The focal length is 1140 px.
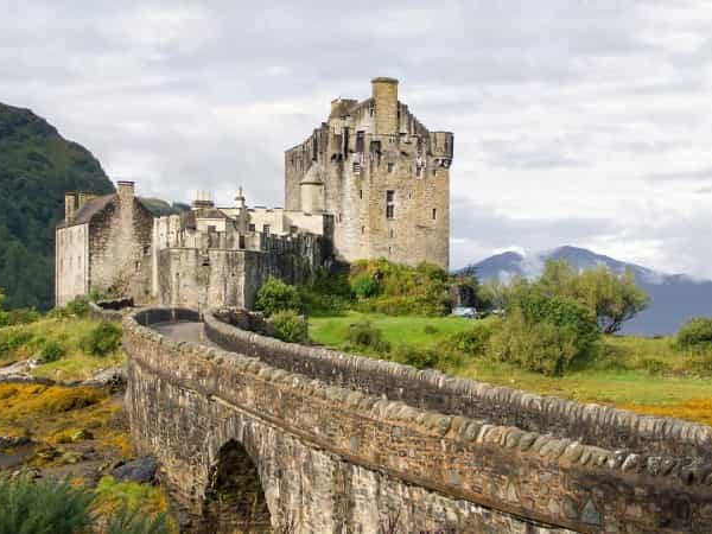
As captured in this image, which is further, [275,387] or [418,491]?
[275,387]

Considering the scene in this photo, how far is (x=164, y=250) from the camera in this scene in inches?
2235

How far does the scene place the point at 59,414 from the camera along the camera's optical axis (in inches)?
1510

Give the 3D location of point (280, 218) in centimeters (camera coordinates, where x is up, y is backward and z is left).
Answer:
(282, -6648, 442)

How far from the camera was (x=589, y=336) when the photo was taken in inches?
1880

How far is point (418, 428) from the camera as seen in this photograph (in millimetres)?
12512

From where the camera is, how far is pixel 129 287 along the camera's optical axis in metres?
65.1

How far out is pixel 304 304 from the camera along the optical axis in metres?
59.1

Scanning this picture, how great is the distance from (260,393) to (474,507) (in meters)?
6.20

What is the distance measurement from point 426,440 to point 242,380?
622 cm

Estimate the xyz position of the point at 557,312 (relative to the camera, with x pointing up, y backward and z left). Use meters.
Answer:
(-1.95, -48.51, -8.59)

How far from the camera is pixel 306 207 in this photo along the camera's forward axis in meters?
70.2

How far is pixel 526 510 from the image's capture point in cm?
1075

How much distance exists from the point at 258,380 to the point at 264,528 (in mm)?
3663

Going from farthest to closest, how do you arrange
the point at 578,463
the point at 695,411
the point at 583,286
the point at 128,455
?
the point at 583,286 > the point at 695,411 > the point at 128,455 > the point at 578,463

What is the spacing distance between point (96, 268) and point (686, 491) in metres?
57.6

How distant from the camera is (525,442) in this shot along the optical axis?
35.9ft

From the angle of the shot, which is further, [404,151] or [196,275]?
[404,151]

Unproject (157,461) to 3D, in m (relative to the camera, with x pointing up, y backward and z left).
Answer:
(-4.26, -24.88, 4.36)

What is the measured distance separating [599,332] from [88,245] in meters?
29.5

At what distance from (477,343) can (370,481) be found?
1414 inches

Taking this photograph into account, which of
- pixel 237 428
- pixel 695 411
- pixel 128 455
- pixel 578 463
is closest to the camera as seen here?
pixel 578 463

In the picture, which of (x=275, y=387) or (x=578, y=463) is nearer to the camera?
(x=578, y=463)
